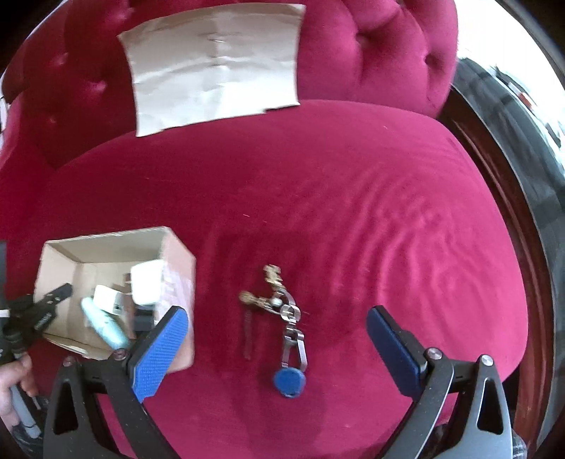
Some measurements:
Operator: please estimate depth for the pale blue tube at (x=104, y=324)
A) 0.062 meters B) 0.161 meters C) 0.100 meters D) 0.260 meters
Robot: B
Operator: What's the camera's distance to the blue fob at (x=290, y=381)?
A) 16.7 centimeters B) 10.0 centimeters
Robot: A
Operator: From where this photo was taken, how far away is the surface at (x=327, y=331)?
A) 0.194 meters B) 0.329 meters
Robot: A
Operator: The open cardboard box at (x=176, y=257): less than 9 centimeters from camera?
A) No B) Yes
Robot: A
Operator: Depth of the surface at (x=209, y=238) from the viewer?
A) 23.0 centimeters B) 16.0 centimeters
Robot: A
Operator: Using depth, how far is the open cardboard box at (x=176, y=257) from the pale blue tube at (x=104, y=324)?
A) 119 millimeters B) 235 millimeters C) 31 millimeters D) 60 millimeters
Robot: A
